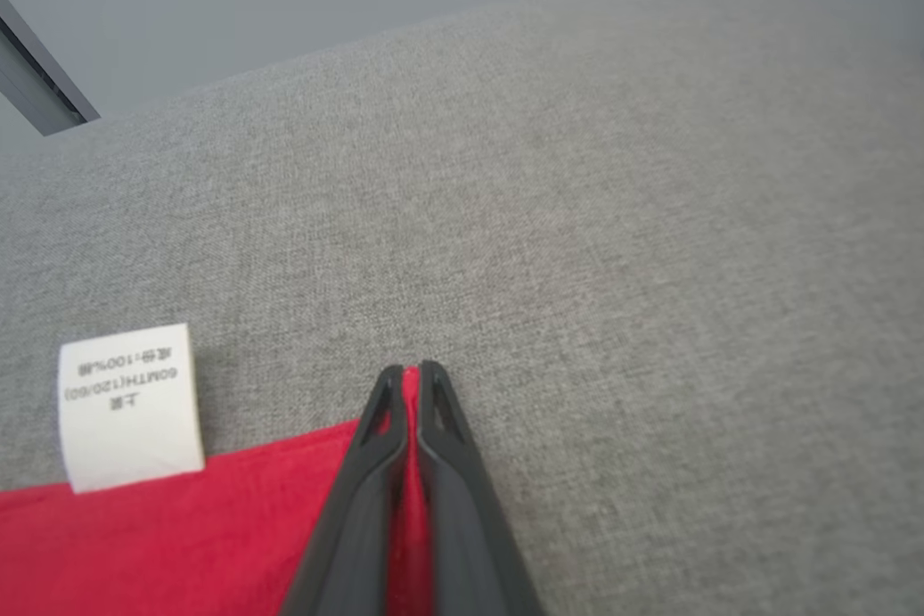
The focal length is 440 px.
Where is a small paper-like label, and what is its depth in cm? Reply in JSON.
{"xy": [126, 389], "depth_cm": 8.5}
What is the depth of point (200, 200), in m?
0.14
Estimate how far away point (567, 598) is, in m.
0.07
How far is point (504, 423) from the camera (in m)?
0.08
